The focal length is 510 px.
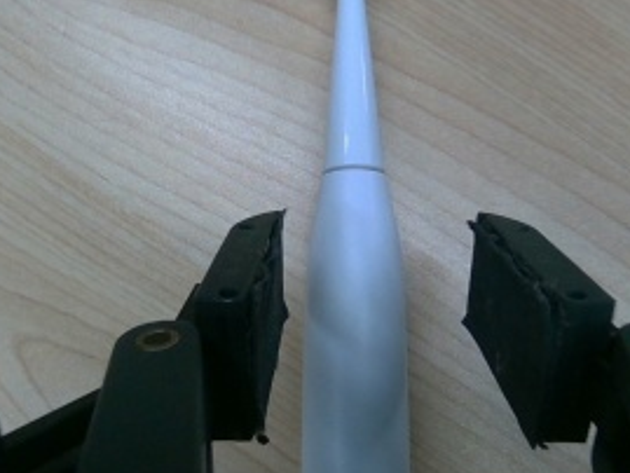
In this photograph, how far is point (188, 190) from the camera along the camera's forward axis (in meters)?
0.141

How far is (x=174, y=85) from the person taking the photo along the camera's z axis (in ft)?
0.477

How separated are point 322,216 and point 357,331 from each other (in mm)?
28

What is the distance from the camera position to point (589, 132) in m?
0.139

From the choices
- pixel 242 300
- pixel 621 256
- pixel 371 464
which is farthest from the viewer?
pixel 621 256

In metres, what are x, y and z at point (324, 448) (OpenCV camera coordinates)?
(0.002, 0.047, 0.113)

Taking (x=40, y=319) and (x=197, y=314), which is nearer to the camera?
(x=197, y=314)

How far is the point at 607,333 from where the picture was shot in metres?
0.069

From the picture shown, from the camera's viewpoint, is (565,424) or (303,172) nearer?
(565,424)

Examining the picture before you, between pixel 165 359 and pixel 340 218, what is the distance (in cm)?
6.1

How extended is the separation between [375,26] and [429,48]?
0.017 metres

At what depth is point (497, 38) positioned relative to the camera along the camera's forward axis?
5.65 inches

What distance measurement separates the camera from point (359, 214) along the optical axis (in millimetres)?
119

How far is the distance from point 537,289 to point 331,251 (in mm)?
49

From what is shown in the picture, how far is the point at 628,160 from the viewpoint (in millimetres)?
137

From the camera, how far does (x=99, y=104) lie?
146mm

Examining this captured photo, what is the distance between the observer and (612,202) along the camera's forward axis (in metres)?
0.136

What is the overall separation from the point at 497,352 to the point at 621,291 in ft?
0.220

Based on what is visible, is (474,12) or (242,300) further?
(474,12)

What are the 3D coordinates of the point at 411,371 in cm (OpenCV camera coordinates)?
(2.5, 3.5, 13.3)

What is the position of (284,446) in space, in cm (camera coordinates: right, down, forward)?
(-0.8, 5.3, 13.1)

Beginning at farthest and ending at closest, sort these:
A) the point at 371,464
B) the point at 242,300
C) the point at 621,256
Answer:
1. the point at 621,256
2. the point at 371,464
3. the point at 242,300

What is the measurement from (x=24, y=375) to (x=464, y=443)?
116 millimetres
